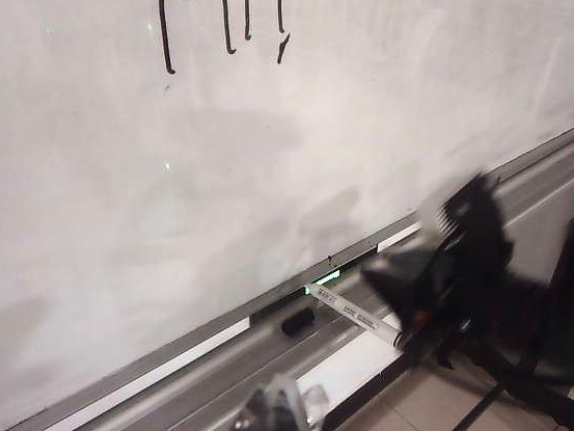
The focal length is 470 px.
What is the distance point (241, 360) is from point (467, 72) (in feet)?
1.24

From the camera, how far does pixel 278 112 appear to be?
0.36 metres

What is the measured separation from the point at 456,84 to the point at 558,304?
28.3cm

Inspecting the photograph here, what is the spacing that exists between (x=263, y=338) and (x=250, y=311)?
31 mm

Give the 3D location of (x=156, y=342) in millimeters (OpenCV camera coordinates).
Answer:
(-108, 105, 396)

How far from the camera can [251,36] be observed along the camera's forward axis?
12.42 inches

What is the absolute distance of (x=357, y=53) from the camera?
15.11 inches

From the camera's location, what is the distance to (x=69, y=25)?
246mm

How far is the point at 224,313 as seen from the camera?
1.427ft

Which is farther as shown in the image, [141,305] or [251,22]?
[141,305]

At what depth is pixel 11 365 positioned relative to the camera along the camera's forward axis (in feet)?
1.05

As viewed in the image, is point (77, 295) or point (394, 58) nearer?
point (77, 295)

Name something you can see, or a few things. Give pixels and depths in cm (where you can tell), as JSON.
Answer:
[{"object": "tray", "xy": [180, 385], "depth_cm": 41.5}, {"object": "marker", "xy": [360, 319]}, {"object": "whiteboard", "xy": [283, 194], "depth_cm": 40.8}]

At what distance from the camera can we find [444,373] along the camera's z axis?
1541 millimetres

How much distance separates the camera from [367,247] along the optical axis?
0.54 meters

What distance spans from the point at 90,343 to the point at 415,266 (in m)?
0.25

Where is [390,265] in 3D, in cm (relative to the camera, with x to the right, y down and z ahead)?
(8.8, 4.2, 39.6)

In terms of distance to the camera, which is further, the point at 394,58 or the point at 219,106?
the point at 394,58
